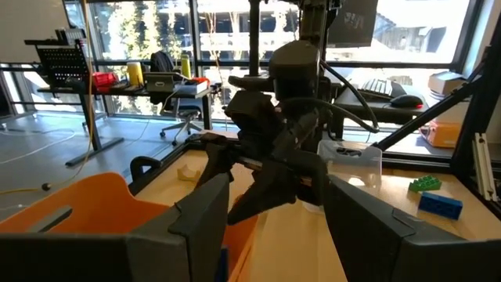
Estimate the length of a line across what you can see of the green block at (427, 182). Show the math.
Real size ~ 6.9 cm
Endpoints: (409, 184), (441, 182)
Size in the image = sqrt((441 - 409)**2 + (184 - 182)**2) = 32 px
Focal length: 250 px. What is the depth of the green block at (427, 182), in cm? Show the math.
Depth = focal length * real size / size in the image = 250 * 6.9 / 32 = 53.9 cm
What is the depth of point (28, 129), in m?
3.586
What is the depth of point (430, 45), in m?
2.923
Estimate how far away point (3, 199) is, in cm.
202.3
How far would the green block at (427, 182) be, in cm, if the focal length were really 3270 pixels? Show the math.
Depth = focal length * real size / size in the image = 3270 * 6.9 / 32 = 705.1 cm
